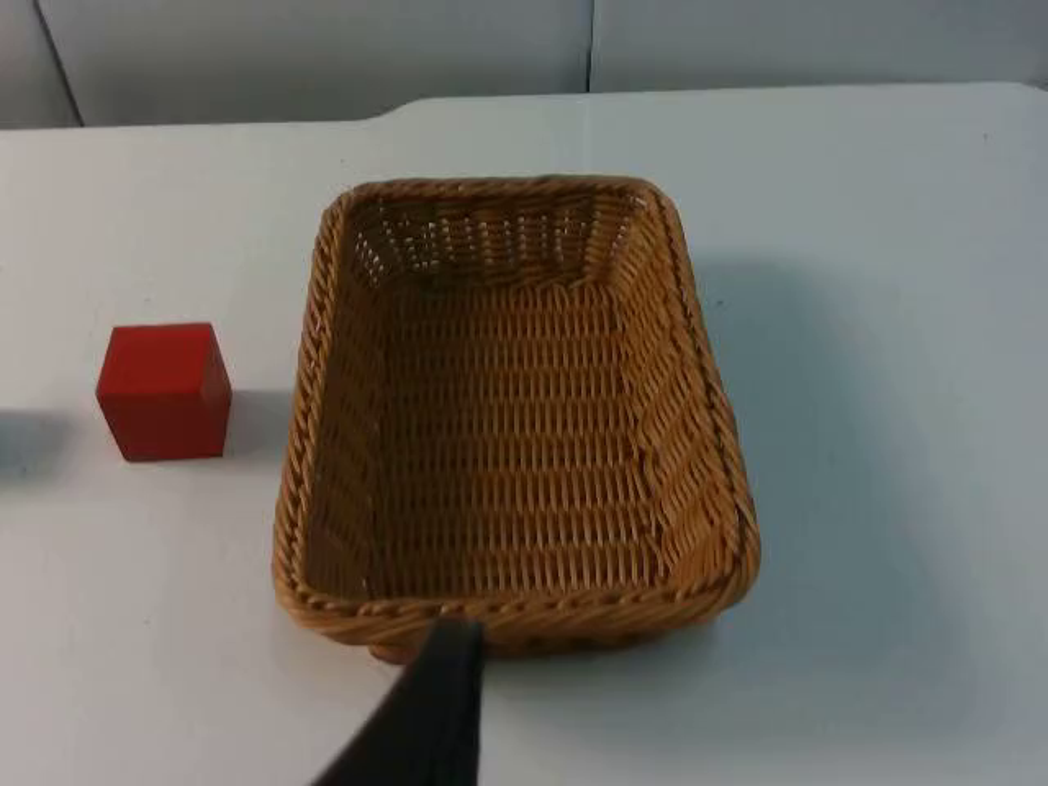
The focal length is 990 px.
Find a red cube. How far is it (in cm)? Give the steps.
Location: (166, 393)
Edges: (161, 325), (166, 459)
Size in the image = sqrt((166 - 161)^2 + (459 - 325)^2) = 134 px
Real size ≈ 6.9 cm
Distance from the camera = focal length * real size / size in the image = 990 * 6.9 / 134 = 51.0 cm
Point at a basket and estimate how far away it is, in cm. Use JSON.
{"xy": [514, 459], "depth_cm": 51.6}
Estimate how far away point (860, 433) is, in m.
0.530
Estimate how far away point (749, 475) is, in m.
0.511
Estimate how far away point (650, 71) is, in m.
0.807
